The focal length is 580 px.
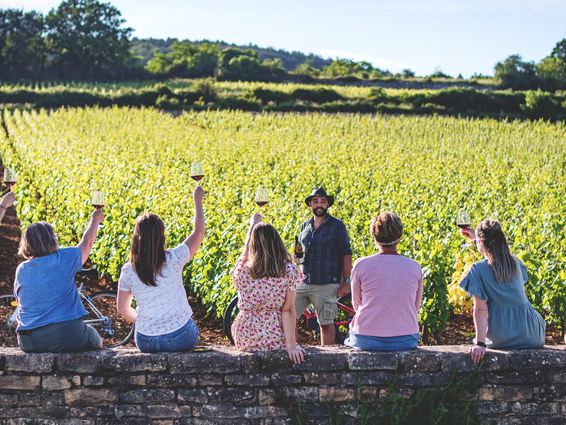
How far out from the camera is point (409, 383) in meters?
3.93

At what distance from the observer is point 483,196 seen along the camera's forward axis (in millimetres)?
12908

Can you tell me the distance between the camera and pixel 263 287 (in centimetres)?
405

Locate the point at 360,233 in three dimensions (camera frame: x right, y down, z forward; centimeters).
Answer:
(119, 32, 898)

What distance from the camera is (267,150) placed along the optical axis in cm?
2096

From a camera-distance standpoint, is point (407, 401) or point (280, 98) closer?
point (407, 401)

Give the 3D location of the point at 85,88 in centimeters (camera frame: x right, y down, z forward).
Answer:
(-2091, -1313, 6117)

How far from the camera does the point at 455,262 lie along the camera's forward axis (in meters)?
7.48

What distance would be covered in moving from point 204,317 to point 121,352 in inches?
136

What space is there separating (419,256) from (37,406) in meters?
4.35

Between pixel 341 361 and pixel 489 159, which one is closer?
pixel 341 361

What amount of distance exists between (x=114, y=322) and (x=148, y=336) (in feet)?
10.8

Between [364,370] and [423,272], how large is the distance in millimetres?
2500

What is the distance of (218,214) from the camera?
896 cm

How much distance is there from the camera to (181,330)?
161 inches

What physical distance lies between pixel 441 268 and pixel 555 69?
73.5m

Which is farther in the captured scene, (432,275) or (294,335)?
(432,275)

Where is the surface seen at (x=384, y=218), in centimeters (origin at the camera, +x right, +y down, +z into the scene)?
(71, 5, 407)

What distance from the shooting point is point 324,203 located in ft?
17.1

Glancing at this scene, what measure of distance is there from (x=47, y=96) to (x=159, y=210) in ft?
138

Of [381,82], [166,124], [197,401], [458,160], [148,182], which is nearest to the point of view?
[197,401]

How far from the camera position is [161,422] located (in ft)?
12.8

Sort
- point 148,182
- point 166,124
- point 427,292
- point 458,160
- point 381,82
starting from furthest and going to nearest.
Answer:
point 381,82 > point 166,124 > point 458,160 > point 148,182 > point 427,292
